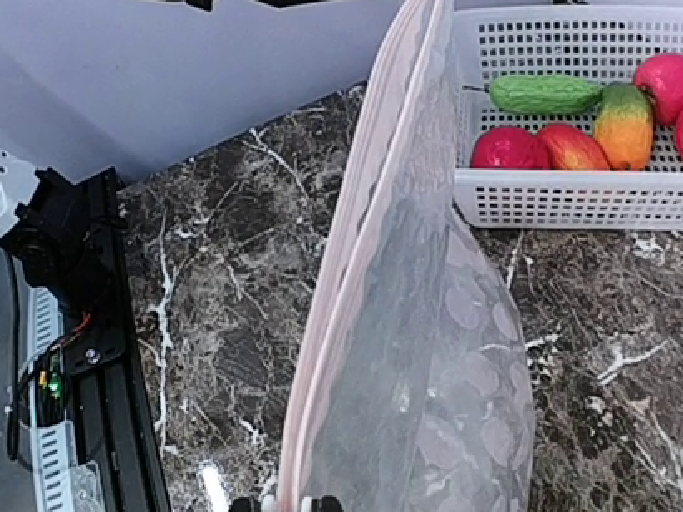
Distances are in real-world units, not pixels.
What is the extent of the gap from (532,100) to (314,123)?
25.9cm

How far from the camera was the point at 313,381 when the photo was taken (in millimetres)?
110

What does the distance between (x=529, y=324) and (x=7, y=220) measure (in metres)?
0.449

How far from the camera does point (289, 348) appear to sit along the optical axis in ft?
1.581

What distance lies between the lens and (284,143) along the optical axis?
2.165 ft

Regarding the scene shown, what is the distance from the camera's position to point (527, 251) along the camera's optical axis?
49.2cm

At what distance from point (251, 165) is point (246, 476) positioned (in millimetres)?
363

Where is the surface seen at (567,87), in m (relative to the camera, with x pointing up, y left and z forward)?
(0.173, -0.241, 0.552)

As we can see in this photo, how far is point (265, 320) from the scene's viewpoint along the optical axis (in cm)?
50.6

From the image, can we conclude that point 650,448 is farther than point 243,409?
No

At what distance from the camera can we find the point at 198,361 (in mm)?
491

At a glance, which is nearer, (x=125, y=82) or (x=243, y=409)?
(x=243, y=409)

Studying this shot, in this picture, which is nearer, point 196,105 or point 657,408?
point 657,408

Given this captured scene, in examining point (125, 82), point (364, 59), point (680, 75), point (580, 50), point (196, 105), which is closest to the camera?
point (680, 75)

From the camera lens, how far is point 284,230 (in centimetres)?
57.0

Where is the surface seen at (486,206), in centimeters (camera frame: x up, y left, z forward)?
(4.1, -12.3, 47.4)

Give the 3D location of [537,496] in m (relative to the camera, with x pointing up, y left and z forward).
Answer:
(-0.167, -0.140, 0.361)

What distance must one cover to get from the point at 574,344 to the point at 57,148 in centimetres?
62.7

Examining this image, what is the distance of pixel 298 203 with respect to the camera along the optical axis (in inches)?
23.22

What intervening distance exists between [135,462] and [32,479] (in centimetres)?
11.1

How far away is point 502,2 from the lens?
770 mm

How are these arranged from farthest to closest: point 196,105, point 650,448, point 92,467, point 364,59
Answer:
point 364,59, point 196,105, point 92,467, point 650,448

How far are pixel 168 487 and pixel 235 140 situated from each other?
428mm
